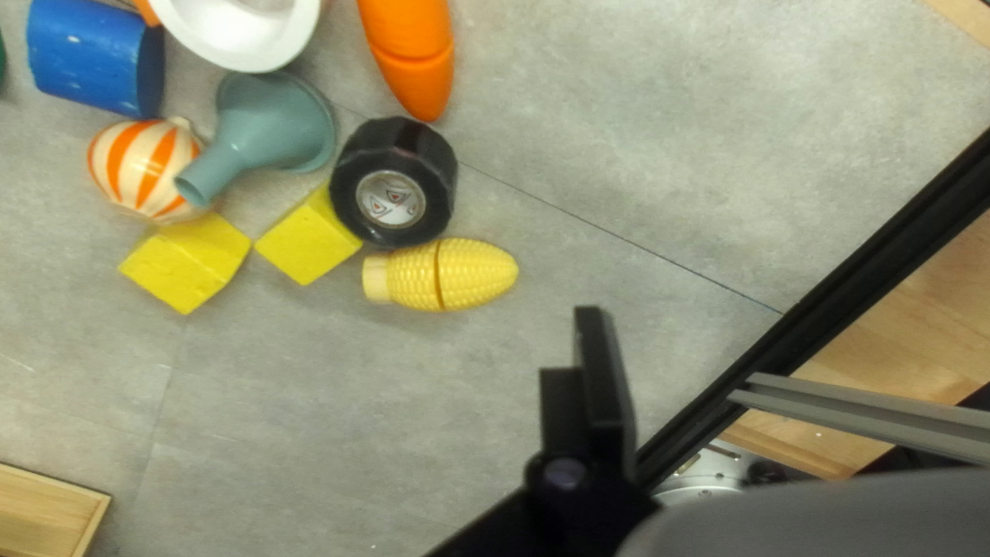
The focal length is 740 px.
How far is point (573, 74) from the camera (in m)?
0.326
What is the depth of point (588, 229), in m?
0.385
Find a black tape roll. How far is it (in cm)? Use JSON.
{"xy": [396, 169], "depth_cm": 32.4}
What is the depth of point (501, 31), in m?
0.314
